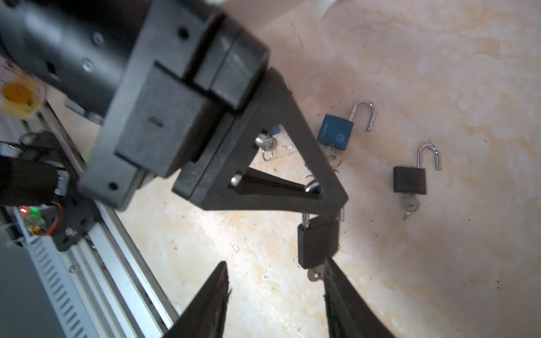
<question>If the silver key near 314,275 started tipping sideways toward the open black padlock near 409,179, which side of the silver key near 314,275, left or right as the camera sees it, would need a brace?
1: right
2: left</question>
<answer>1</answer>
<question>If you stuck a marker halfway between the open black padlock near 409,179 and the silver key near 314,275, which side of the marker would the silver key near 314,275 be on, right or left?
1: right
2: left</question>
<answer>2</answer>
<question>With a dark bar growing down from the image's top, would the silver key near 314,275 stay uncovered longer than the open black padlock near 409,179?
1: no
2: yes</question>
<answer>2</answer>
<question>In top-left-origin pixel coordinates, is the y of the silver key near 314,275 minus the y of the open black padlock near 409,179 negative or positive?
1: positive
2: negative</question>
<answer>1</answer>
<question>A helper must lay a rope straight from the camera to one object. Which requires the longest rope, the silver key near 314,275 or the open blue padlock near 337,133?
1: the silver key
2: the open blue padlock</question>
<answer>2</answer>
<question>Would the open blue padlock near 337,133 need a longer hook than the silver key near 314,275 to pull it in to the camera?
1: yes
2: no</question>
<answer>1</answer>
